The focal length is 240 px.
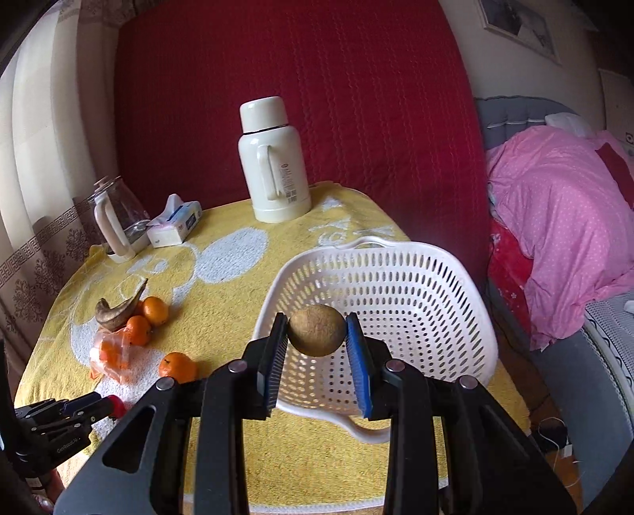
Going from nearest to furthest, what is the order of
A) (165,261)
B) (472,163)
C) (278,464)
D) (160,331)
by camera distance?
1. (278,464)
2. (160,331)
3. (165,261)
4. (472,163)

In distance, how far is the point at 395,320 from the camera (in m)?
0.233

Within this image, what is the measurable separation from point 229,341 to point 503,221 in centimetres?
123.4

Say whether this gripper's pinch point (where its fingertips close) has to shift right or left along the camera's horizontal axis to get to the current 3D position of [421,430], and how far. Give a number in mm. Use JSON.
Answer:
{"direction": "right", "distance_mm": 27}

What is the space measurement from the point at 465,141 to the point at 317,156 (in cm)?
67.6

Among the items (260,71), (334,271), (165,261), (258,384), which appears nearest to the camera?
(258,384)

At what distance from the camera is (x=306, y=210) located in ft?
1.603

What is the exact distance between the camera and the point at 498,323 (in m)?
0.898

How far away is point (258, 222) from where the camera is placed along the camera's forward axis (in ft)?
1.586

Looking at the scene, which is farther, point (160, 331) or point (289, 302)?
point (160, 331)

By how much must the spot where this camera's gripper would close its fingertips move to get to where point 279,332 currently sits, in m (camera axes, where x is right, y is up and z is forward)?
(-0.016, 0.004, -0.025)

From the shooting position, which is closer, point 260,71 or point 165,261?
point 165,261

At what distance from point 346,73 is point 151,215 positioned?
3.608ft

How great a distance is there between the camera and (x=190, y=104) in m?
0.799

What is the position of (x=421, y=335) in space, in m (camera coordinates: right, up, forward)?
(0.104, -0.073, 0.211)

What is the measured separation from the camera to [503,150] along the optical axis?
3.027 feet

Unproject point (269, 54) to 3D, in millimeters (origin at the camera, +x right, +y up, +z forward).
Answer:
(-187, 861, 737)

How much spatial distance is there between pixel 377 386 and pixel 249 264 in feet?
1.047

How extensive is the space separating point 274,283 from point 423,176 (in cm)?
92.5

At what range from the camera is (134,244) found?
45.7cm

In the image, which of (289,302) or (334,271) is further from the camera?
(334,271)

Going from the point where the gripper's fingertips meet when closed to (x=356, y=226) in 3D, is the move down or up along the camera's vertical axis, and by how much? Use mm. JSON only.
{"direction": "up", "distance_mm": 93}

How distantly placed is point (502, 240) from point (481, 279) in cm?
23.7

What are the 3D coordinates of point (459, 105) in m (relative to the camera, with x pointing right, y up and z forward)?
(0.654, 0.692, 0.785)

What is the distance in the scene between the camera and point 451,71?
28.70 inches

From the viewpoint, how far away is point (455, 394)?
62 millimetres

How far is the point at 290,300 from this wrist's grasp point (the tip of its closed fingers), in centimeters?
8.7
